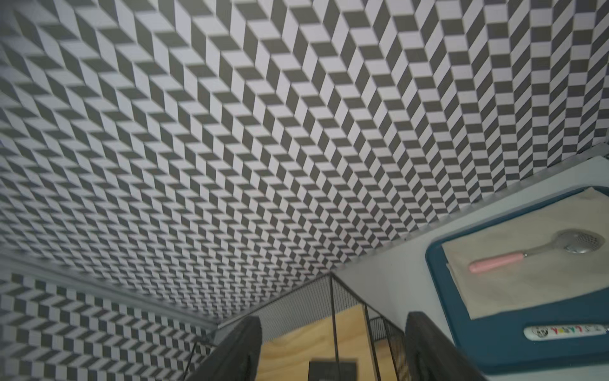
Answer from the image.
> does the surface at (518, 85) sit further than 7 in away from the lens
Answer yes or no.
yes
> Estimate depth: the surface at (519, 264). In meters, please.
0.359 m
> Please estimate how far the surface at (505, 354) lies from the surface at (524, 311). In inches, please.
2.6 in
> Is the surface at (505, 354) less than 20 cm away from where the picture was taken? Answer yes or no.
no
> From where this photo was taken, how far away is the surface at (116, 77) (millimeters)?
292 mm
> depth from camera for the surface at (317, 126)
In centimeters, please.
35.6 cm
